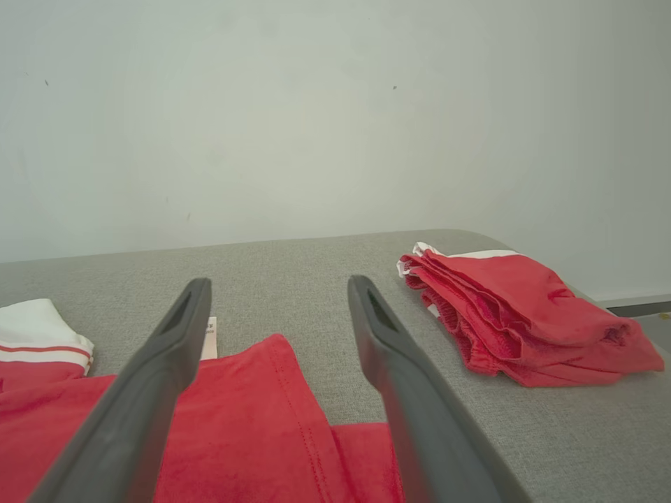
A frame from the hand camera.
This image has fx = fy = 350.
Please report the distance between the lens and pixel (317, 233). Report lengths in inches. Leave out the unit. 26.9
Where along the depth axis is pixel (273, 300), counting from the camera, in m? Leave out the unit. 0.333
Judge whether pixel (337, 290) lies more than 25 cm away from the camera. Yes
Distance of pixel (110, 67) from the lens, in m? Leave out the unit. 0.512
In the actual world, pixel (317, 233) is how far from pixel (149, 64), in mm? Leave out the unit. 397
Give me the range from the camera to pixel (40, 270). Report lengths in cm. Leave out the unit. 39.4
